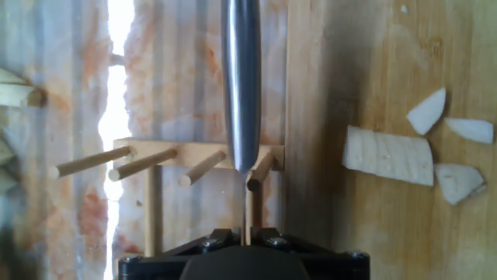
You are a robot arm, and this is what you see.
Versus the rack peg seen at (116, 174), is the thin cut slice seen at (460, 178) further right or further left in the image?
Right
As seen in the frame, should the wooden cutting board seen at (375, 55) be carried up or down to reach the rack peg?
Down
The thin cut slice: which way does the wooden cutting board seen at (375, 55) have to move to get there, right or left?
Right
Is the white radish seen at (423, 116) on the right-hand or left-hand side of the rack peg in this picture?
Right
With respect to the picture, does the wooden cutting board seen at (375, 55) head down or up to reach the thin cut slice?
Down
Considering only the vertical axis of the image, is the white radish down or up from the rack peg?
Up
